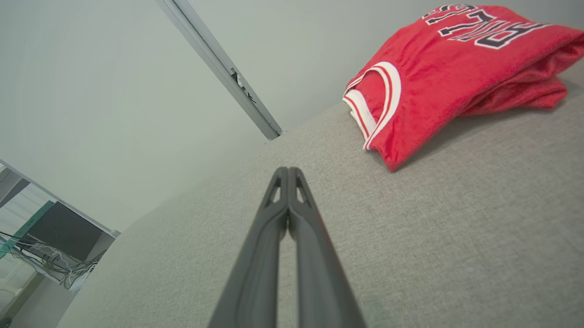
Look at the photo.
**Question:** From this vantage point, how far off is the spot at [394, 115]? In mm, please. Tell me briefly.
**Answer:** Looks like 240 millimetres.

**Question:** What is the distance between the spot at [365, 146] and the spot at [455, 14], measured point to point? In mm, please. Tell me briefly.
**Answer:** approx 190 millimetres

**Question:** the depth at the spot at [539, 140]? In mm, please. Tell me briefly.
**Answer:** Around 175 millimetres.

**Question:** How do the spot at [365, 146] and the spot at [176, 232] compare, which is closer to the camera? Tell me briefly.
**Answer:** The closer one is the spot at [365, 146].

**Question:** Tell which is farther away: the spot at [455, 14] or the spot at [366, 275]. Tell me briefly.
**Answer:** Farther: the spot at [455, 14]

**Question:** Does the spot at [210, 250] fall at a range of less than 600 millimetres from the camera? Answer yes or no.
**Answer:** yes

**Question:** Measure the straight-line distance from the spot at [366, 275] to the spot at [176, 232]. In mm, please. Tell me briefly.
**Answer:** My estimate is 346 millimetres.

